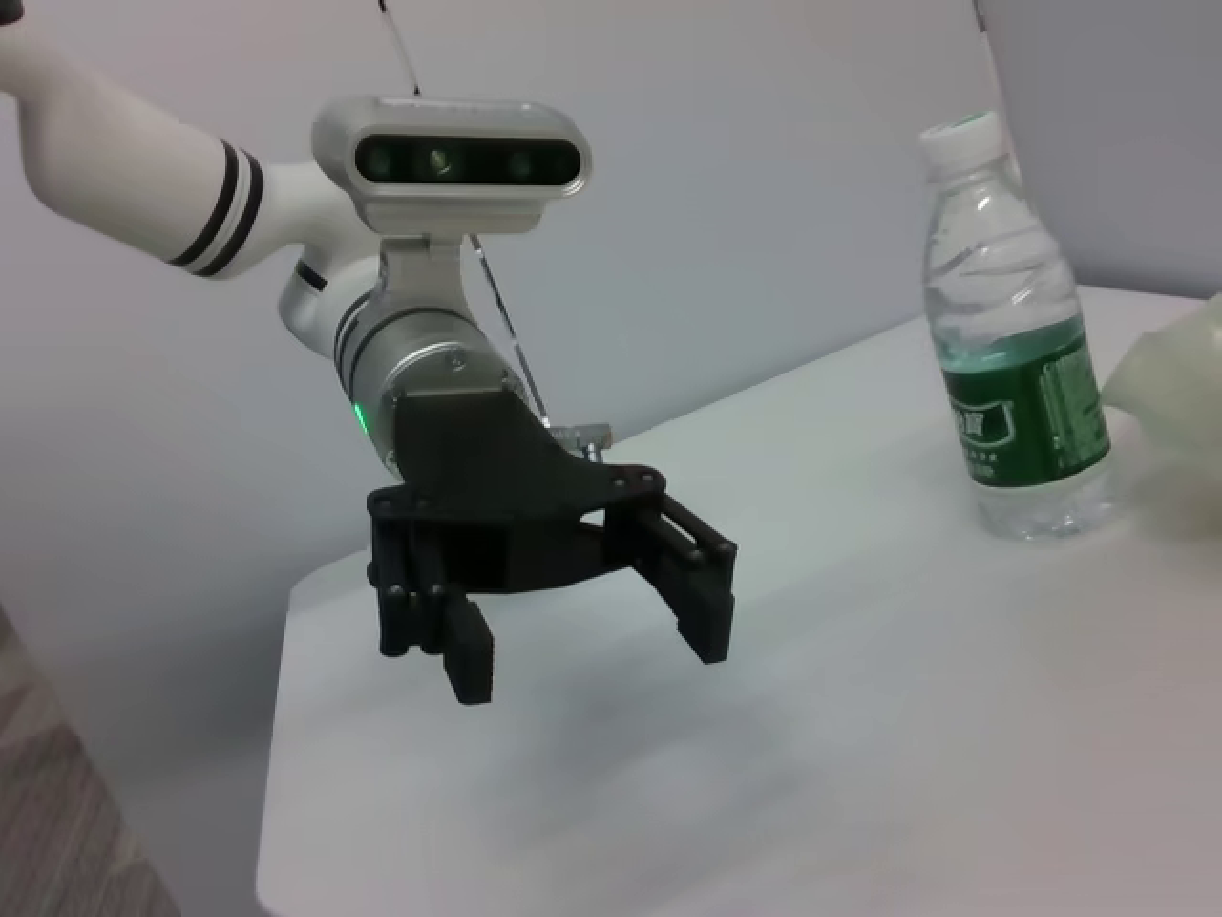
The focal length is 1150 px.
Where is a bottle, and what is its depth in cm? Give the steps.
Location: (1011, 365)
Edge pixels: (957, 123), (1060, 536)
Apparent span = √((1060 − 957)² + (536 − 123)²) = 426 px
Actual span ≈ 17.7 cm
Distance from the camera = focal length × actual span ÷ apparent span = 1150 × 17.7 ÷ 426 = 47.8 cm
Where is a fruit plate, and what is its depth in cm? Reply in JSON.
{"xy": [1175, 392], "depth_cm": 49.5}
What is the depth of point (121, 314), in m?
0.779
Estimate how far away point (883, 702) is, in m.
0.428
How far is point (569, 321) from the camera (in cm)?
85.1
